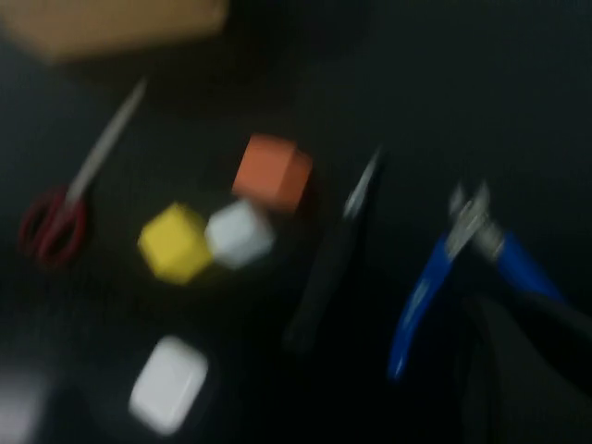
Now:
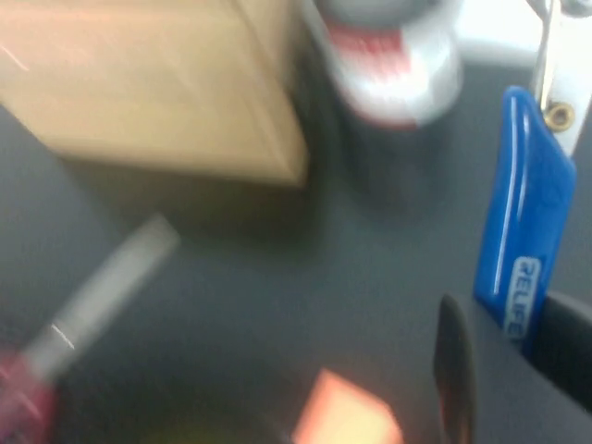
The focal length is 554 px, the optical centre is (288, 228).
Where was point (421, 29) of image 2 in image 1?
out of view
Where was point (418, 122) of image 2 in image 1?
out of view
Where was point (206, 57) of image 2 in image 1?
out of view
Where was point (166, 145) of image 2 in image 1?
out of view
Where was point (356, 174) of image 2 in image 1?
out of view
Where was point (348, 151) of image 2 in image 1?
out of view
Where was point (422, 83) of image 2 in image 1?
out of view
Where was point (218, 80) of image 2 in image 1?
out of view
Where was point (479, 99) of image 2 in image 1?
out of view
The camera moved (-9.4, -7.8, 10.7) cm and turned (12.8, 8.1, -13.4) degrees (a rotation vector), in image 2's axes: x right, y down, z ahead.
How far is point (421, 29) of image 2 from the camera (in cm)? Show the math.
Match in image 1: out of view, so can't triangulate
Estimated depth ≈ 31.4 cm
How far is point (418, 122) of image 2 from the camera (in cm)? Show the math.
Match in image 1: out of view, so can't triangulate
Estimated depth ≈ 38.1 cm
